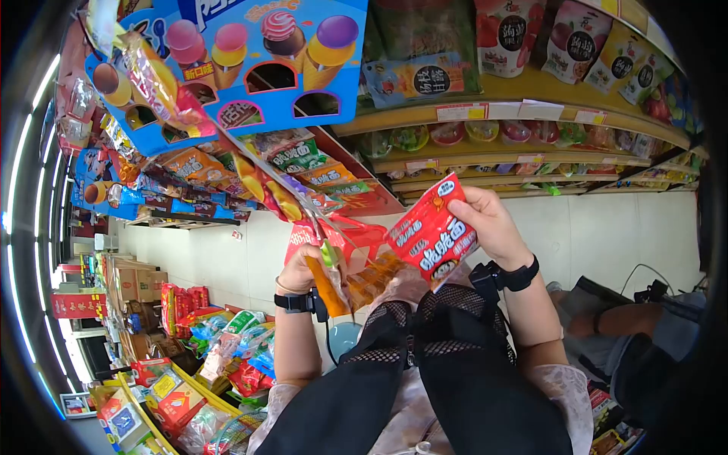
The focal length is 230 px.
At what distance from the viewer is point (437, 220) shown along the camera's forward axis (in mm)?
273

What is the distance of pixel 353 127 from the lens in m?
0.40

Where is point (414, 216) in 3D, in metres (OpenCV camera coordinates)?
(0.060, -0.002, 0.258)

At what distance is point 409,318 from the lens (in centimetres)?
38.0

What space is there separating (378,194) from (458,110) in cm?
62.0

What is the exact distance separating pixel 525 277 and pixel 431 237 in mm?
147

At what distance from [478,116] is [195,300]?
2.53 meters

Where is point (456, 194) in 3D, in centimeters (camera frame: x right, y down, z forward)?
(11.4, -2.8, 26.0)

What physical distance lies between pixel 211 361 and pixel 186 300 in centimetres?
85.7

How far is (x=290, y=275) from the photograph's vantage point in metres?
0.36

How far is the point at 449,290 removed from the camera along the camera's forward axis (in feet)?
1.35

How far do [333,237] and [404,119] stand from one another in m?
0.71

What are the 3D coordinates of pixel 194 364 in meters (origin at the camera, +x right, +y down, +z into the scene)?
(-1.431, 1.256, 1.315)

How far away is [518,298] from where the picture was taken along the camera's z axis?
0.854ft

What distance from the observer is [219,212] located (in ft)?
1.87

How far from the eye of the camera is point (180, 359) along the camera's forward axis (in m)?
1.28

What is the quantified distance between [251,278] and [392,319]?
172.2 cm

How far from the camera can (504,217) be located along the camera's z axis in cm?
24.1
